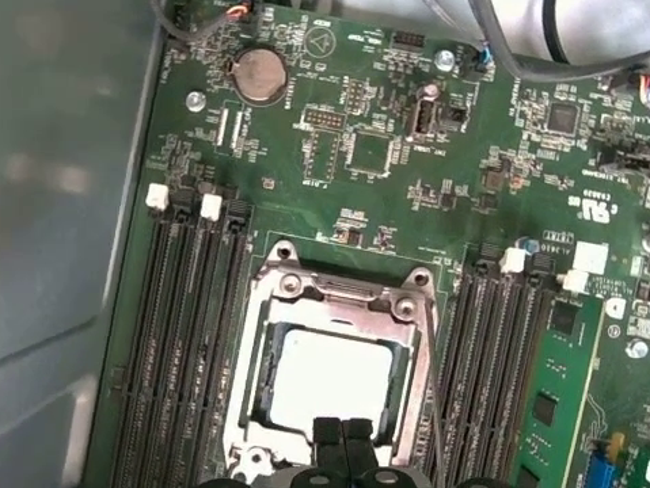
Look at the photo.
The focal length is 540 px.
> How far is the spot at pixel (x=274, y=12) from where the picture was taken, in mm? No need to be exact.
213 millimetres
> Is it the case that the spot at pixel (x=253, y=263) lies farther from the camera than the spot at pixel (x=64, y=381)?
Yes
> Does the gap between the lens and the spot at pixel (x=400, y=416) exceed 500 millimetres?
No
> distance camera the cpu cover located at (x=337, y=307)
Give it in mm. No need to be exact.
211 millimetres
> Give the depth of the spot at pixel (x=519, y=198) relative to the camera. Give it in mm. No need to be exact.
218 millimetres
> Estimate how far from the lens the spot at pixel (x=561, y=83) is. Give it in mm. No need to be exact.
217 millimetres
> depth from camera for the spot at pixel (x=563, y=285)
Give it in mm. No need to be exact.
203 millimetres
